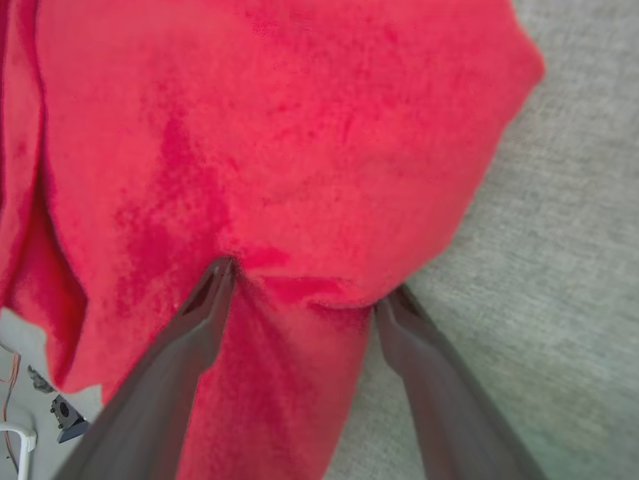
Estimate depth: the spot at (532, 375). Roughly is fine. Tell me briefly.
8 centimeters, roughly.

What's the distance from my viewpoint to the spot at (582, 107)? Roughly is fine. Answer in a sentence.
It's 6 centimeters away.

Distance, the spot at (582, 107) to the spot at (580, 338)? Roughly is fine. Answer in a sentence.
It's about 4 centimeters.

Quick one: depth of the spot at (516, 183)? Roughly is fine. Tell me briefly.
Somewhere near 7 centimeters.

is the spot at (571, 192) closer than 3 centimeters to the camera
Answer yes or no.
no

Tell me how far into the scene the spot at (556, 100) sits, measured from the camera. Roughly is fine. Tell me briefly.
Roughly 6 centimeters from the viewpoint.

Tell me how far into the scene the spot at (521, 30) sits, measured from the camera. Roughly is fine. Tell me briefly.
Somewhere near 7 centimeters.

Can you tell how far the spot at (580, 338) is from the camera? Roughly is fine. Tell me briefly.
Around 7 centimeters.

